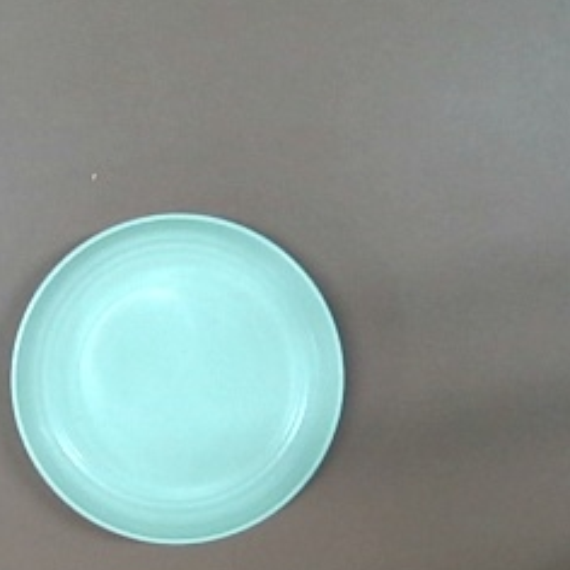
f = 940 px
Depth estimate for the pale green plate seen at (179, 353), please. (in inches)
21.7 in
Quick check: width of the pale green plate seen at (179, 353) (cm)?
18.8 cm
